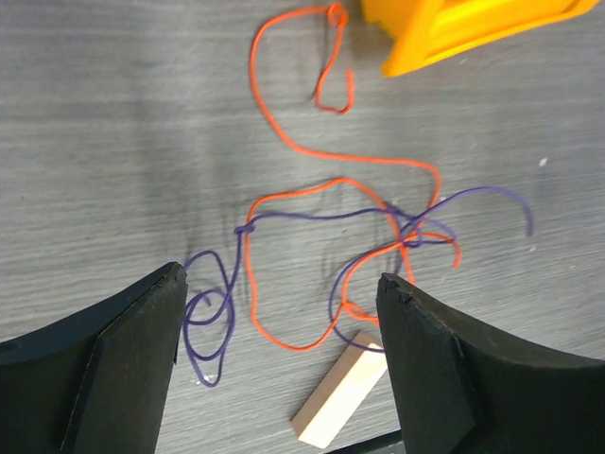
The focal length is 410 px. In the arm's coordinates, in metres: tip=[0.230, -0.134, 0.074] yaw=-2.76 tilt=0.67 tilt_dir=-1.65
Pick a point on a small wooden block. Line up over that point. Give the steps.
Small wooden block: at (354, 375)
Going straight down, the gripper lands at: (238, 229)
Gap right in the image ≈ 0.066 m
Gap up in the image ≈ -0.096 m
Image right, in the arm's axes = (cos(yaw), sin(yaw)) = (cos(-2.76), sin(-2.76)) = (-0.928, -0.372)
Image up, in the arm's axes = (-sin(yaw), cos(yaw)) = (0.372, -0.928)
Move = gap right * image right + gap up * image up = 0.066 * (-0.928, -0.372) + (-0.096) * (0.372, -0.928) = (-0.097, 0.065) m
Goal = tip + move = (0.230, -0.134) + (-0.097, 0.065) = (0.133, -0.069) m
Distance to move = sqrt((-0.097)^2 + 0.065^2) = 0.117 m
Lined up already (within 0.02 m)? 0.117 >= 0.02, so no
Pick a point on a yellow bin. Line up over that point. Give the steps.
Yellow bin: at (437, 28)
Going straight down, the gripper lands at: (238, 229)
Gap right in the image ≈ 0.075 m
Gap up in the image ≈ 0.091 m
Image right, in the arm's axes = (cos(yaw), sin(yaw)) = (cos(-2.76), sin(-2.76)) = (-0.928, -0.372)
Image up, in the arm's axes = (-sin(yaw), cos(yaw)) = (0.372, -0.928)
Move = gap right * image right + gap up * image up = 0.075 * (-0.928, -0.372) + 0.091 * (0.372, -0.928) = (-0.036, -0.112) m
Goal = tip + move = (0.230, -0.134) + (-0.036, -0.112) = (0.194, -0.246) m
Distance to move = sqrt((-0.036)^2 + (-0.112)^2) = 0.118 m
Lined up already (within 0.02 m)? 0.118 >= 0.02, so no
